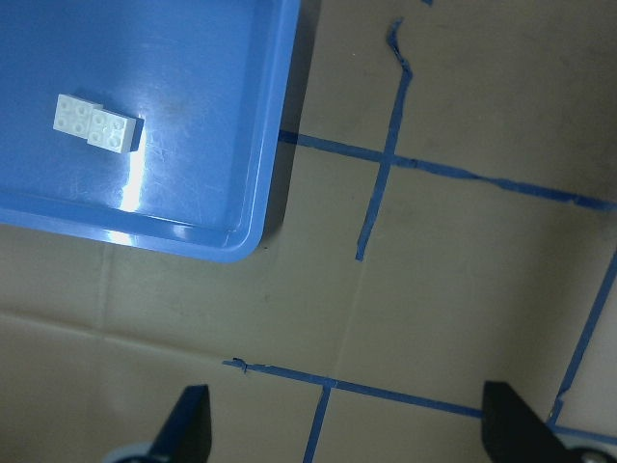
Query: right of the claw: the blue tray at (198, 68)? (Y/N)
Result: N
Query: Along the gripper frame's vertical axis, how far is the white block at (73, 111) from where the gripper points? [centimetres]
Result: 13.7 centimetres up
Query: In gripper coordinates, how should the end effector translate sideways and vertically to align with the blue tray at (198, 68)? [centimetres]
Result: 11.4 centimetres left, 17.7 centimetres up
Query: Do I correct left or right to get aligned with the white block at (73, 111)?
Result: Left
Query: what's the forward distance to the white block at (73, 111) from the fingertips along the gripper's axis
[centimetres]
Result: About 25.3 centimetres
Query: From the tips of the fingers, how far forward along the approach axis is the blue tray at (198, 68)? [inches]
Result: About 10.4 inches
